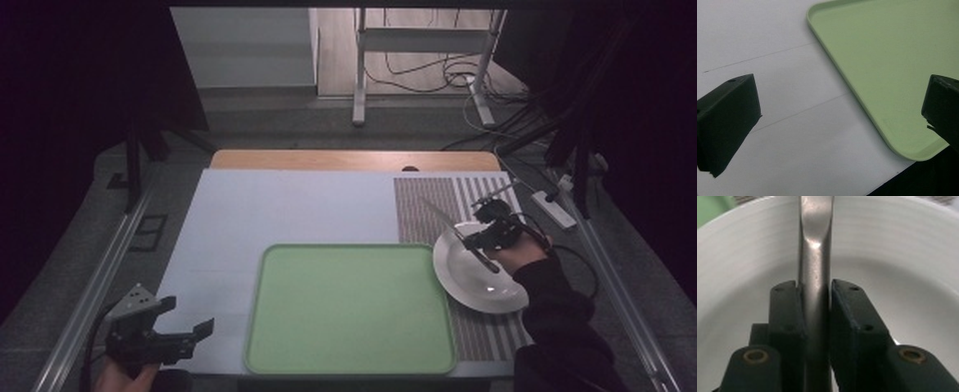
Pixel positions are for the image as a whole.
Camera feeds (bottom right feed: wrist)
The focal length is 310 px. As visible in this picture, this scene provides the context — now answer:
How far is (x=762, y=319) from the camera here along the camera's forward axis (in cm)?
14.9

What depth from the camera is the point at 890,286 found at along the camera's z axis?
0.491 ft

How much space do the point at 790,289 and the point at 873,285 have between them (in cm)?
6.7

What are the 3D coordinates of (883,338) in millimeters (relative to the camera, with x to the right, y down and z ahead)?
(13, 10, 75)

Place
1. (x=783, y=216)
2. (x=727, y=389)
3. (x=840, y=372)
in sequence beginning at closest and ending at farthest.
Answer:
(x=727, y=389), (x=840, y=372), (x=783, y=216)

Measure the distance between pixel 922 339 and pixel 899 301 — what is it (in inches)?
0.85

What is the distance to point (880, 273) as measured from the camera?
0.481ft

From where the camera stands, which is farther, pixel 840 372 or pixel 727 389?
pixel 840 372

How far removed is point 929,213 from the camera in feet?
0.46

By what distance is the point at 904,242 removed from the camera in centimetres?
14.1

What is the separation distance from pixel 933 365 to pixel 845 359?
0.069 feet

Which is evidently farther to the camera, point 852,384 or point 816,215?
point 816,215

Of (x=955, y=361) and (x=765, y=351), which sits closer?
(x=765, y=351)

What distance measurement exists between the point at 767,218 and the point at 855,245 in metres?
0.04

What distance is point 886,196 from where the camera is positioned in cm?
13.9

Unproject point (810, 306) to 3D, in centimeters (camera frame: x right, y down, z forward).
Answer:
(-0.5, 0.4, 9.4)

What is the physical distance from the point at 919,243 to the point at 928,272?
1.3cm

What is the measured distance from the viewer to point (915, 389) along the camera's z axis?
0.201 ft

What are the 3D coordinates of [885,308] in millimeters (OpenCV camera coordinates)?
(27, 7, 154)

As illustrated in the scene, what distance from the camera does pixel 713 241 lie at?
0.431 feet

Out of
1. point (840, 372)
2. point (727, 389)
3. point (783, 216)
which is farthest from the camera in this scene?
point (783, 216)

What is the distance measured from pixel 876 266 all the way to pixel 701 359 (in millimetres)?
91

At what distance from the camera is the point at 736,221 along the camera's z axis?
13.3 centimetres
